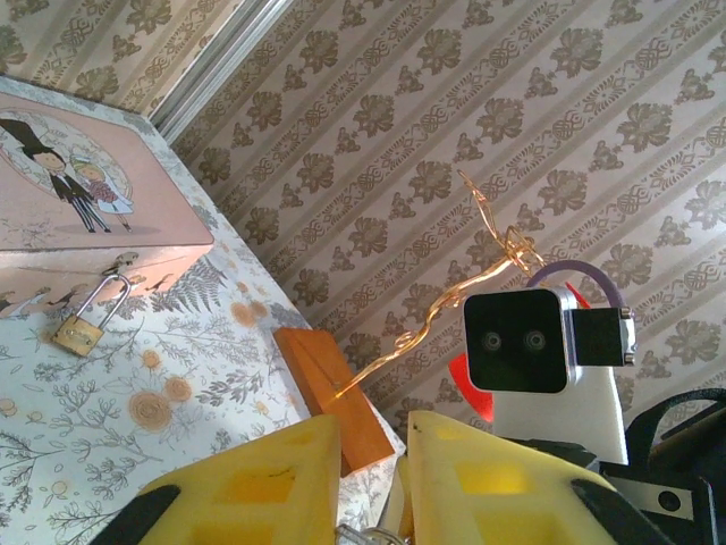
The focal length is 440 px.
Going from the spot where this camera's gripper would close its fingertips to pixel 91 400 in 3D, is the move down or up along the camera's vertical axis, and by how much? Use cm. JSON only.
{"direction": "down", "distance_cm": 6.8}

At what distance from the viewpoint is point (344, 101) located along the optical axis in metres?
0.71

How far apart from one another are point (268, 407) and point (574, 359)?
0.41 meters

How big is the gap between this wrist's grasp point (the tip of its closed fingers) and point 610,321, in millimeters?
119

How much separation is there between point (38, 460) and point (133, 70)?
0.59 m

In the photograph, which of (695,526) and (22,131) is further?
(22,131)

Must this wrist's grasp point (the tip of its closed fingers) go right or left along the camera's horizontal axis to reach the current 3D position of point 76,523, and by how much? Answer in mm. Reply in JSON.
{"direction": "left", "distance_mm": 195}

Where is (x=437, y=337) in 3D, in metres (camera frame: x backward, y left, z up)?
(-0.717, -0.114, -0.104)

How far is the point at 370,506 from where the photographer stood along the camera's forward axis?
1.746 ft

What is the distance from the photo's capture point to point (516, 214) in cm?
66.7

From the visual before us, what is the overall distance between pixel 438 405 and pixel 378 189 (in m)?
0.37

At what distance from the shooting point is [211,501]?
0.06 metres

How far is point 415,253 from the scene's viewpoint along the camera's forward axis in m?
0.71

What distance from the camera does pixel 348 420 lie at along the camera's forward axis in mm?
589

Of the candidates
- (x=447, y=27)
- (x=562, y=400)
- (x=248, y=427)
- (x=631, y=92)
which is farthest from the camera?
(x=447, y=27)

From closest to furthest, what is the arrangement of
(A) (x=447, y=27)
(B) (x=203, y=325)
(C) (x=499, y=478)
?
1. (C) (x=499, y=478)
2. (B) (x=203, y=325)
3. (A) (x=447, y=27)

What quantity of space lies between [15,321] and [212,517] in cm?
38.9

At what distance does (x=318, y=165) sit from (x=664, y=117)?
1.673ft

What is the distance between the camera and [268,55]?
739mm

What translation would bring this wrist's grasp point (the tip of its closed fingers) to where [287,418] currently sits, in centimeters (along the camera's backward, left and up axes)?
(-43.1, 9.6, -13.8)

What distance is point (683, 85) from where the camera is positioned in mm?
588

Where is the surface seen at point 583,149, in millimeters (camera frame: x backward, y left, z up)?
(-631, -312, 178)

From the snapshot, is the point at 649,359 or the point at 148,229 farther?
the point at 649,359

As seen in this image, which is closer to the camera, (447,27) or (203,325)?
(203,325)

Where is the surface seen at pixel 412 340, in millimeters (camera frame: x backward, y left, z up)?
(-594, -61, -89)

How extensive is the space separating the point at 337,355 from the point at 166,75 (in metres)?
0.54

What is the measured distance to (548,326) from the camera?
17.3cm
